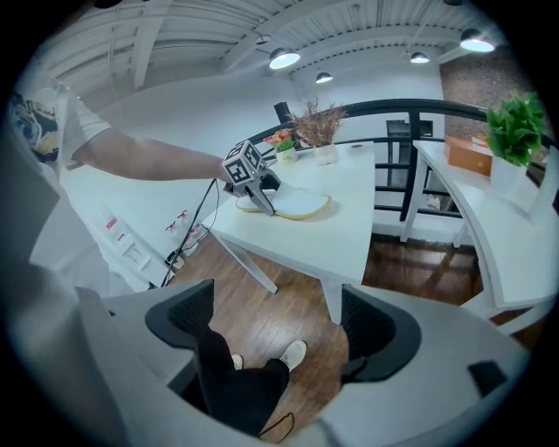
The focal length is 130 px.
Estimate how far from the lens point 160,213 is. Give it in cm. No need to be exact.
In this image, the depth of point 160,213 is roughly 171 centimetres.
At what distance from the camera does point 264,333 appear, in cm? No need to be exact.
The camera sees point 264,333 at a depth of 79 centimetres.
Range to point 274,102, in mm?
The camera is separated from point 274,102 by 3391 millimetres.
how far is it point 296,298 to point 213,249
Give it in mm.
The straight-line distance between point 296,298 and point 213,249 is 1409 millimetres.
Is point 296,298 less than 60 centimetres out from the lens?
no
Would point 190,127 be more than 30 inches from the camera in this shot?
yes
